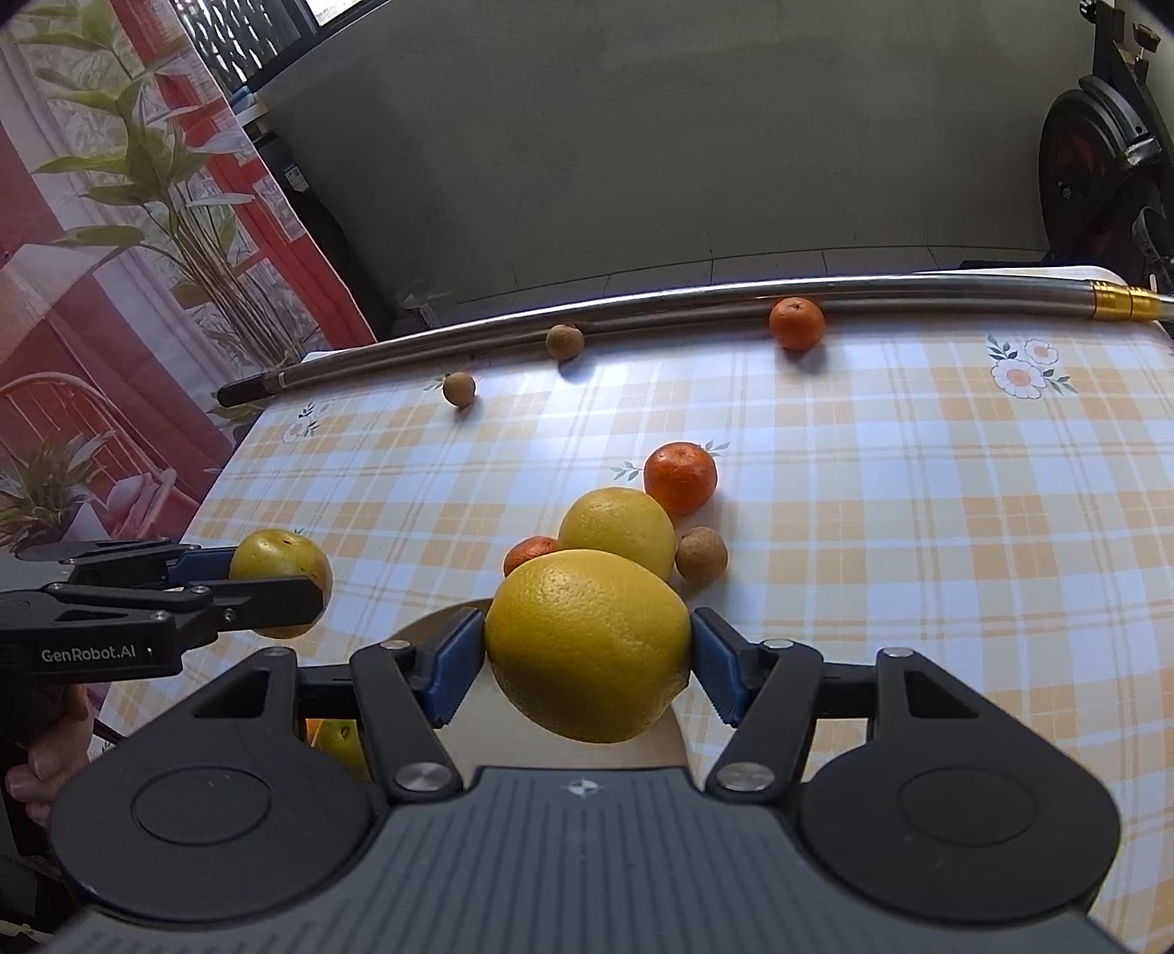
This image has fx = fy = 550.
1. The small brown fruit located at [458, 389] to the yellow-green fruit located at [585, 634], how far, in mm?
The actual distance between the small brown fruit located at [458, 389] and the yellow-green fruit located at [585, 634] is close to 332 mm.
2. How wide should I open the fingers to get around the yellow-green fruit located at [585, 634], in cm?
The real width of the yellow-green fruit located at [585, 634] is roughly 4.7 cm.
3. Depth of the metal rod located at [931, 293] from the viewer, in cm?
From the lens, the metal rod located at [931, 293] is about 30.9 cm away.
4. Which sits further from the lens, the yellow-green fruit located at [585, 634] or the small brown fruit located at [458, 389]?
Given the small brown fruit located at [458, 389] and the yellow-green fruit located at [585, 634], the farther one from the lens is the small brown fruit.
